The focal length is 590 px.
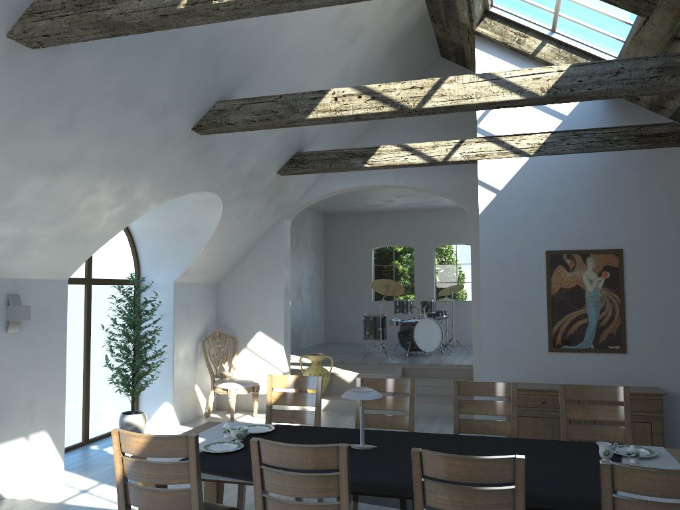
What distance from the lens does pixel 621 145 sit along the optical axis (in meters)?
6.02

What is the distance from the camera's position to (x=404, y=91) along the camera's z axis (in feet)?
15.2

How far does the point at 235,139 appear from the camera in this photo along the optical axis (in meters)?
5.80

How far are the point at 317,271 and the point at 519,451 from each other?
9.76 meters

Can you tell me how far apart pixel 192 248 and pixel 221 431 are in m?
3.71

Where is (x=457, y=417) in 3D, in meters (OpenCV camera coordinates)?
(0.86, 1.20, 4.34)

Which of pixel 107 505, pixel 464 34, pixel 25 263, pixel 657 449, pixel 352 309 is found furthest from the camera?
pixel 352 309

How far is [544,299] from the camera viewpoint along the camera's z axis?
6.12 metres

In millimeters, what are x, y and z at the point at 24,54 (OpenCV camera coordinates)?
(-1827, -1164, 3414)

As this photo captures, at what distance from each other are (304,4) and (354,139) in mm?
5092

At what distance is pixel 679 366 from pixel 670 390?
0.82 feet

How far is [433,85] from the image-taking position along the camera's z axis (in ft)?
15.0

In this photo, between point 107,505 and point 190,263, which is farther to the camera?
point 190,263

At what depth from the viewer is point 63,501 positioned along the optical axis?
15.6 ft

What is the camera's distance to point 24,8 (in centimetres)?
320

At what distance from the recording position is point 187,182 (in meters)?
5.79

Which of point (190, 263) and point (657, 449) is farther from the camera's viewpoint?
point (190, 263)

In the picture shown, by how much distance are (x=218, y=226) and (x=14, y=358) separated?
2.74 meters

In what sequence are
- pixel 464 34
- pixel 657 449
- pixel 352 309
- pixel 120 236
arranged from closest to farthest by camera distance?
pixel 657 449 → pixel 464 34 → pixel 120 236 → pixel 352 309

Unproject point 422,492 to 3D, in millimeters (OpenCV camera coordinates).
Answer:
(349, 1011, 2508)

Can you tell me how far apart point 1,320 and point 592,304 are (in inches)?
216

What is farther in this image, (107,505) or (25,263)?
(25,263)

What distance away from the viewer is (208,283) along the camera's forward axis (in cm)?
826
